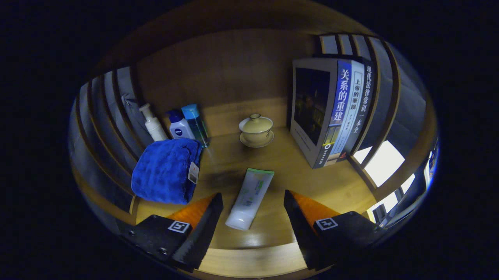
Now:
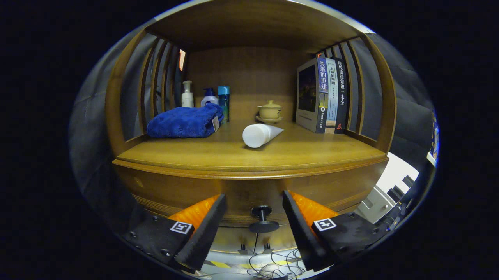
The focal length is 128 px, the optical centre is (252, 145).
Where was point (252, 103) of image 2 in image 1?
[232, 114]
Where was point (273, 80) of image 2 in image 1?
[256, 78]
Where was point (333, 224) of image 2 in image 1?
on the gripper
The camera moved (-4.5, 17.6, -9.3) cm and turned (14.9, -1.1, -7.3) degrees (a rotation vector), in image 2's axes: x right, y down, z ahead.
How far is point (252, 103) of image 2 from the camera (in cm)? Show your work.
Same point in image 1: (232, 114)
Lens distortion: too large to triangulate
Depth ≈ 49.5 cm
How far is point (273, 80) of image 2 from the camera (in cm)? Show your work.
Same point in image 1: (256, 78)
Lens distortion: too large to triangulate
Depth ≈ 45.8 cm
